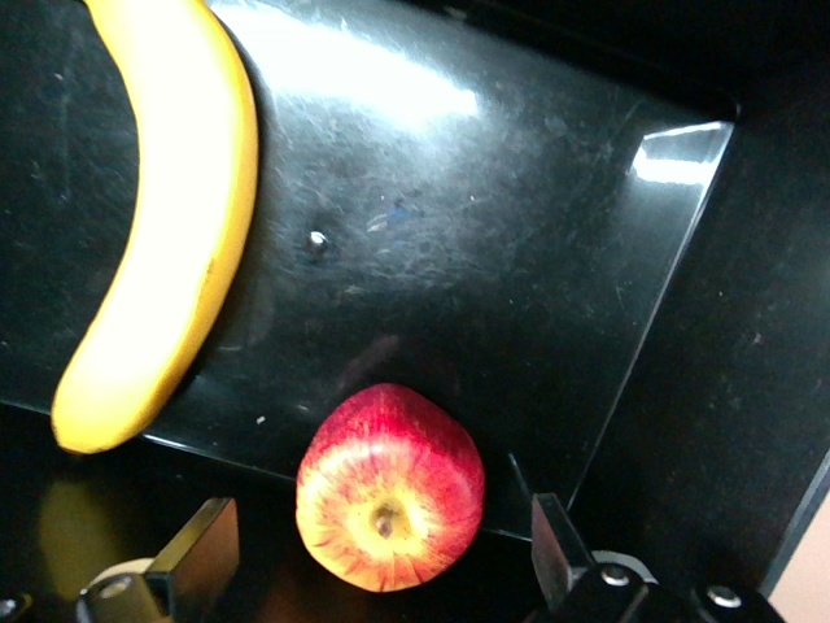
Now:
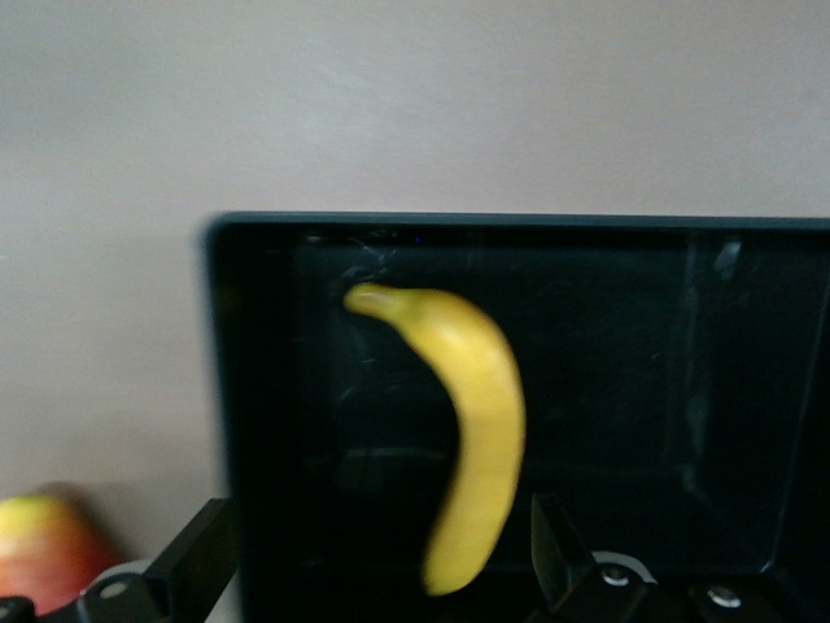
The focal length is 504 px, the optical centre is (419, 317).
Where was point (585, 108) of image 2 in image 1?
out of view
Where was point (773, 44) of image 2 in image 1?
out of view
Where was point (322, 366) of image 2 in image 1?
out of view
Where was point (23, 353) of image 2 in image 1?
out of view
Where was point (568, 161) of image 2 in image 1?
out of view
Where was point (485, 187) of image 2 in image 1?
out of view
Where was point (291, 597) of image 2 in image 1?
out of view
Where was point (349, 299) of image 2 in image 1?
out of view
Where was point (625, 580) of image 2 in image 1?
on the gripper
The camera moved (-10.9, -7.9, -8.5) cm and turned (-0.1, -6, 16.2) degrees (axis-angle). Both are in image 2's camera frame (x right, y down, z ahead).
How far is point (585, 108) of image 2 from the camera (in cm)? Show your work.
In image 1: out of view, so can't triangulate
Depth ≈ 26.2 cm
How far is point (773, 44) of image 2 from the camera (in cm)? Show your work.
In image 1: out of view, so can't triangulate
Depth ≈ 25.4 cm
